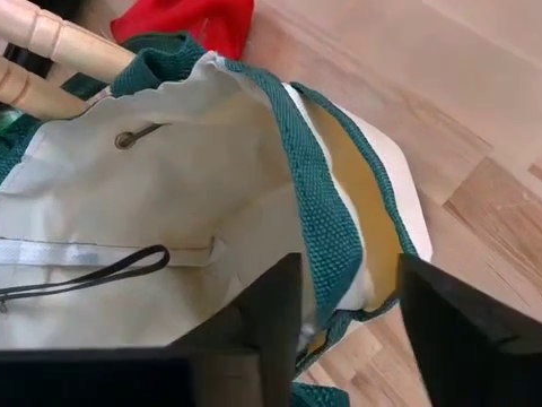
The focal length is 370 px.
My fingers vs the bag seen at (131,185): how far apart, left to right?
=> left 111 millimeters
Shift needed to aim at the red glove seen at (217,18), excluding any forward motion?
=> left 86 millimeters, up 89 millimeters
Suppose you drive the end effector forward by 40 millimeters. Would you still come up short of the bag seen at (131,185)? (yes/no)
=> yes
